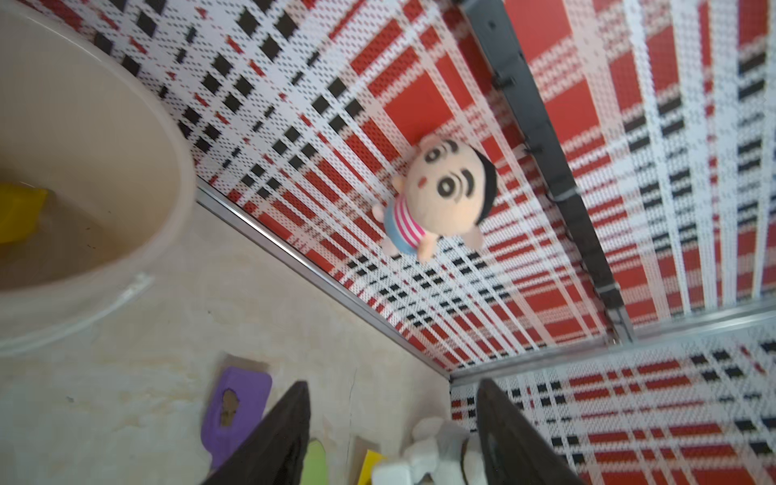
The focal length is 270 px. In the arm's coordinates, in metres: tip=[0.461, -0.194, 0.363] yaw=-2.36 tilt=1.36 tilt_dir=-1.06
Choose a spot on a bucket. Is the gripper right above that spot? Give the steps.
Bucket: pixel (93, 142)
Spot straight below the gripper: (100, 471)
Gap right in the picture ≈ -0.159 m
Gap up in the picture ≈ 0.209 m
Picture right, in the arm's axes = (cos(yaw), sin(yaw)) = (cos(-2.36), sin(-2.36)) = (-0.710, -0.704)
Picture up, in the arm's axes = (-sin(yaw), cos(yaw)) = (0.704, -0.710)
Move = gap right × picture right + gap up × picture up = -0.159 × (-0.710, -0.704) + 0.209 × (0.704, -0.710) = (0.260, -0.036) m
New position = tip + move = (0.461, -0.194) + (0.260, -0.036) = (0.721, -0.230) m
Distance to move = √(0.260² + (-0.036)²) = 0.262 m
Lined up (within 0.02 m)? 0.262 ≥ 0.02, so no
